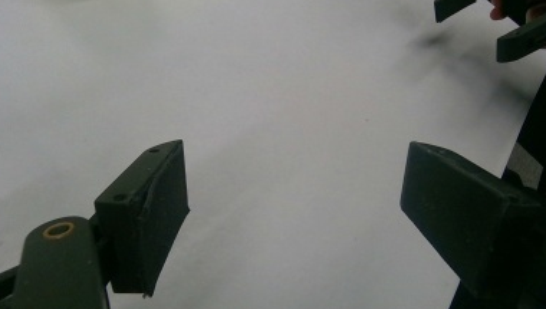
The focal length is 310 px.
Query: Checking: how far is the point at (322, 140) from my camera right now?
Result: approximately 22.0 centimetres
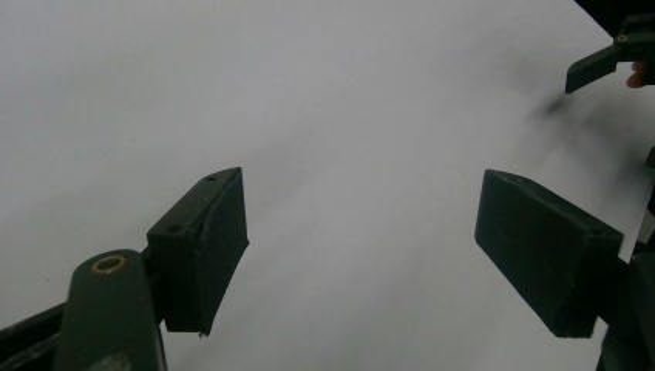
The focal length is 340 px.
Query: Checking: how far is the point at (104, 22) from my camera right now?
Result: approximately 18.8 centimetres
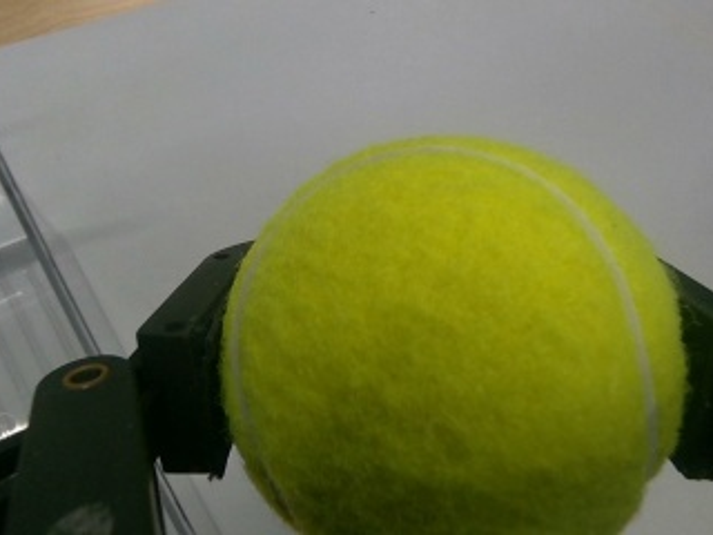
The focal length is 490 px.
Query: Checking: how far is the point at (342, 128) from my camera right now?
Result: approximately 27.1 centimetres
